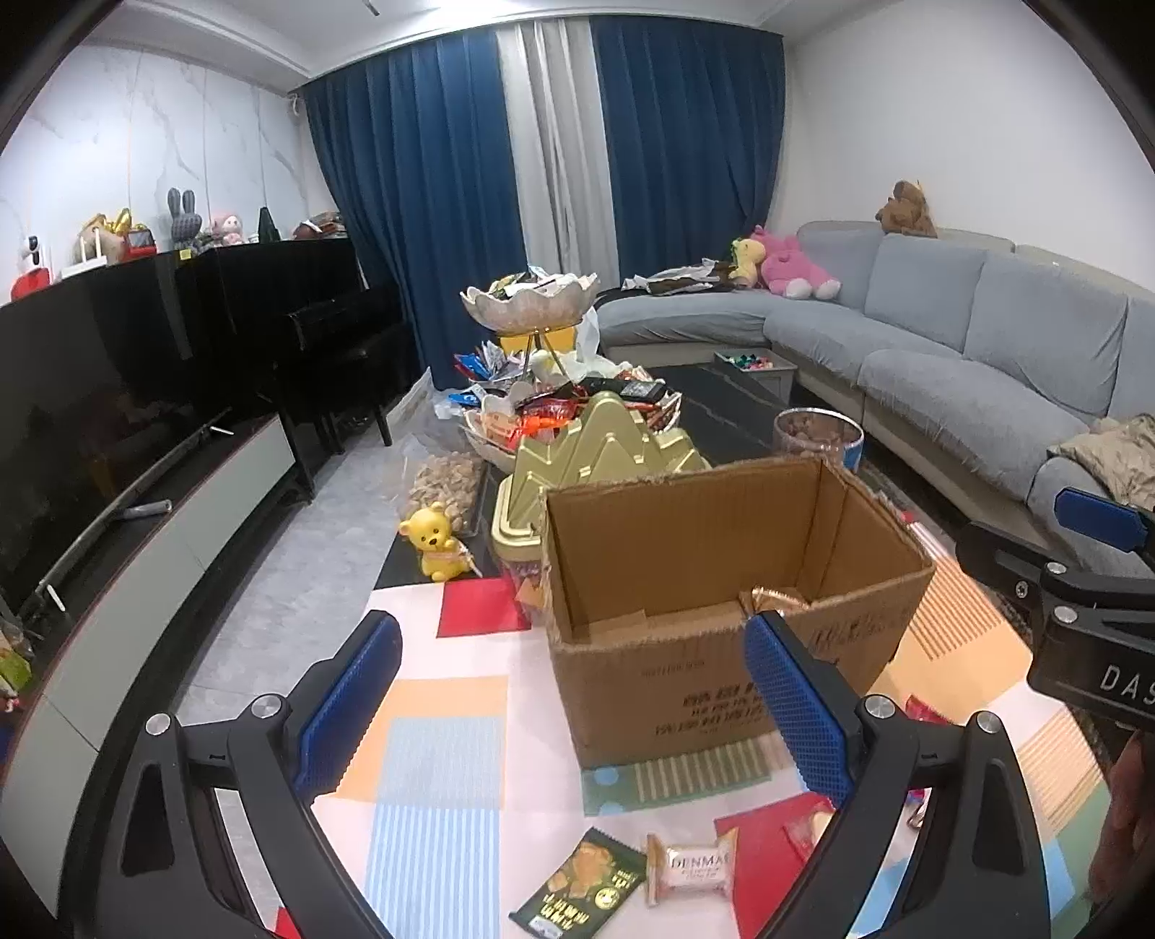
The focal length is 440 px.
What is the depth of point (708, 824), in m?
0.225
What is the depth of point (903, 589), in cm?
19.5
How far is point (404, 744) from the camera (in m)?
0.303
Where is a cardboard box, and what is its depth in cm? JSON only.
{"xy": [647, 562], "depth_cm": 35.4}
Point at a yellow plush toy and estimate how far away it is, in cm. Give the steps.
Location: (447, 559)
Edges: (417, 510), (453, 578)
Span in pixels = sqrt((453 - 417)**2 + (578 - 510)**2) = 77 px
Real span ~ 8.5 cm
Depth = focal length * real span / span in pixels = 440 * 8.5 / 77 = 48.6 cm
